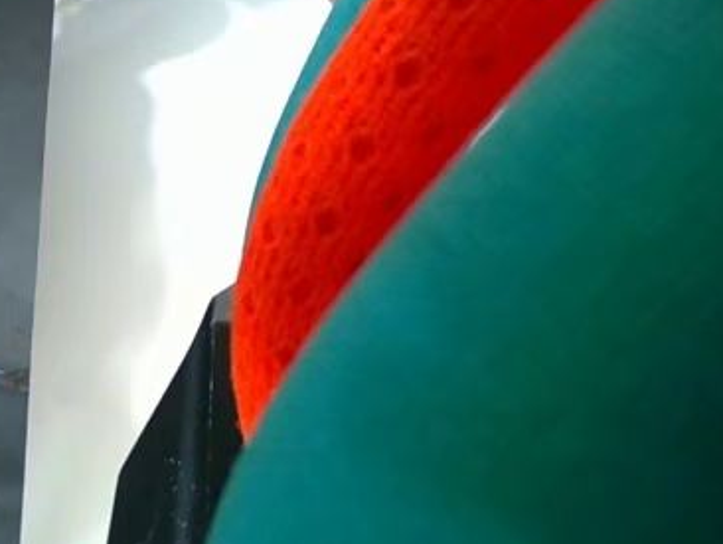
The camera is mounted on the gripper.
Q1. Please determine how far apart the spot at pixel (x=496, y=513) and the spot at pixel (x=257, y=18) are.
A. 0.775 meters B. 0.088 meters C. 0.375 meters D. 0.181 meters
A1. C.

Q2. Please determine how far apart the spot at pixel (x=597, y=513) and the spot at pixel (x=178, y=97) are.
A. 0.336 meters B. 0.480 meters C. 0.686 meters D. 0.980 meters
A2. A.

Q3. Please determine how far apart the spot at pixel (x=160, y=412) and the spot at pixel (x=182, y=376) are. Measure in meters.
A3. 0.004 meters

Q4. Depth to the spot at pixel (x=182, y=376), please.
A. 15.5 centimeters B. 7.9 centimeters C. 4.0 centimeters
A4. B.

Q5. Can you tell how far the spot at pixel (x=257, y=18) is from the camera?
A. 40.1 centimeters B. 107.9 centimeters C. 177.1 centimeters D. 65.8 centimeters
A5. A.

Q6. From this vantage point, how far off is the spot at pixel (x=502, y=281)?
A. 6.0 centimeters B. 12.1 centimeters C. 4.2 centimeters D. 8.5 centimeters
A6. A.

